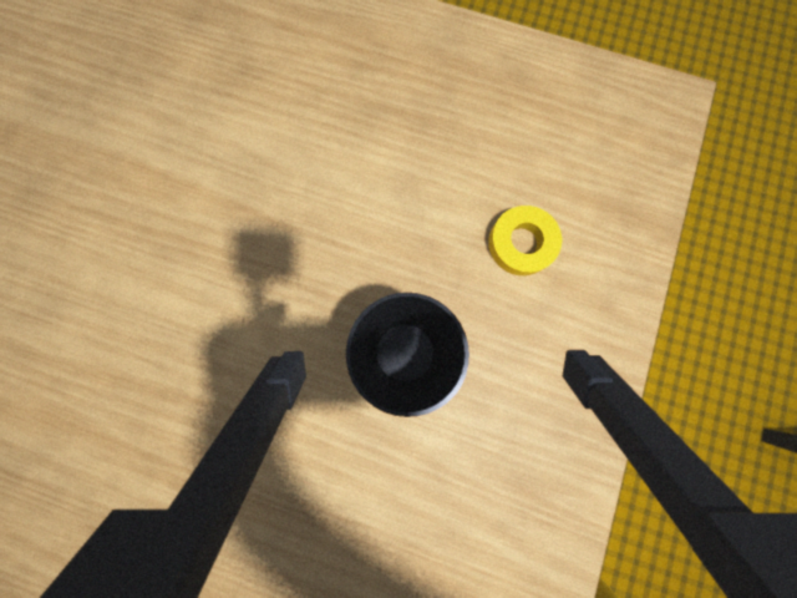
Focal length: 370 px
> In a straight line, how far is the roll of tape at [537, 228] from the fingertips?
26.6 centimetres
> How far do I need to slide sideways to line up with the cup at [407, 354]?
left by 0.9 centimetres
> Give me the side offset to point [446, 440], measured from the fingertips.
right by 2.9 centimetres
> State the distance between the gripper fingertips and point [44, 274].
43.8 centimetres
